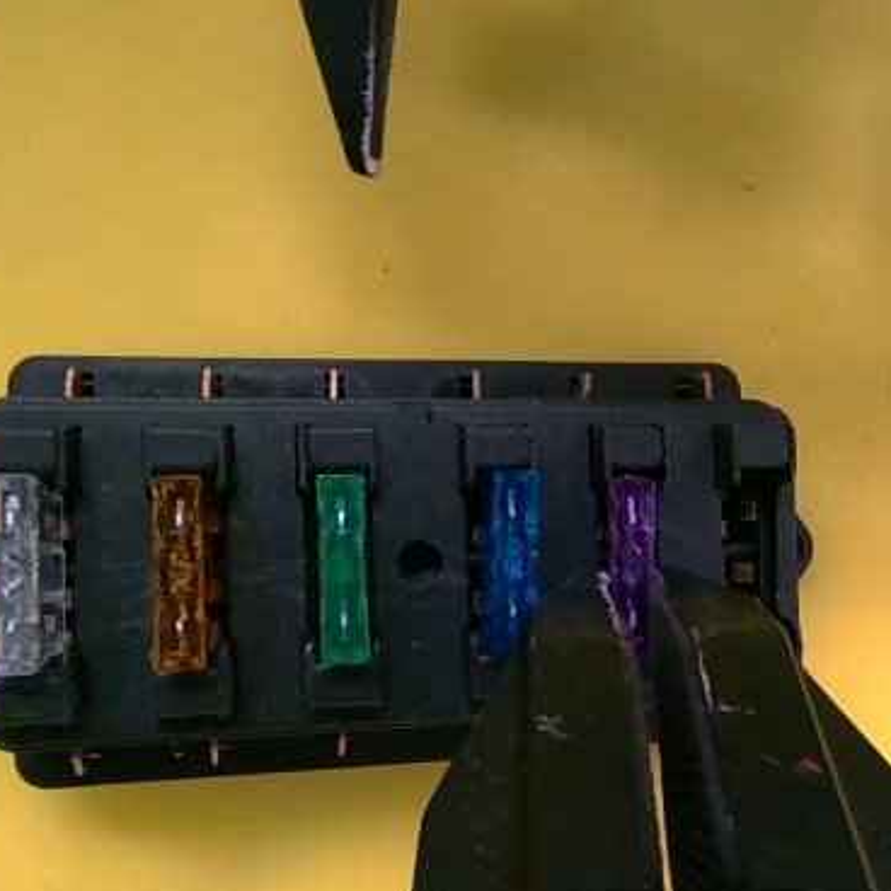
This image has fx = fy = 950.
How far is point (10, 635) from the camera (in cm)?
10.0
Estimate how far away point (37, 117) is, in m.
0.128
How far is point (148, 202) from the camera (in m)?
0.129
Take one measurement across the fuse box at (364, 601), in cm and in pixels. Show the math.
True size ≈ 5.1 cm
Endpoints: (364, 361), (364, 763)
Apparent size = 763 − 361 = 402 px
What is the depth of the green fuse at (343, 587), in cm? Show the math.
True size ≈ 2.2 cm
Endpoints: (341, 475), (346, 663)
Apparent size = √((346 − 341)² + (663 − 475)²) = 188 px
Depth = focal length × true size ÷ apparent size = 950 × 2.2 ÷ 188 = 11.1 cm
